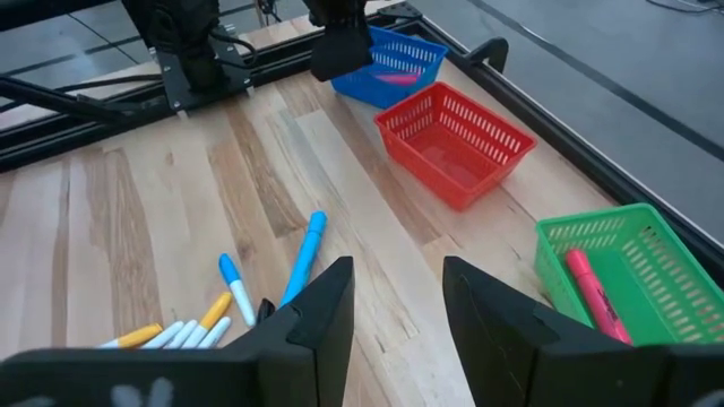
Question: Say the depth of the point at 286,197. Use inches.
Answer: 17.5 inches

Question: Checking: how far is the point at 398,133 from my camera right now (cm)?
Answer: 46.7 centimeters

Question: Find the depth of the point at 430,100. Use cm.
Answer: 47.2 centimeters

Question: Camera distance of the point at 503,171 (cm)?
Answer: 38.6 centimeters

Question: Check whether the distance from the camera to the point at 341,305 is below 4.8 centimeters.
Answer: nope

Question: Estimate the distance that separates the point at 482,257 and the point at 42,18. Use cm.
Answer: 98.2 centimeters

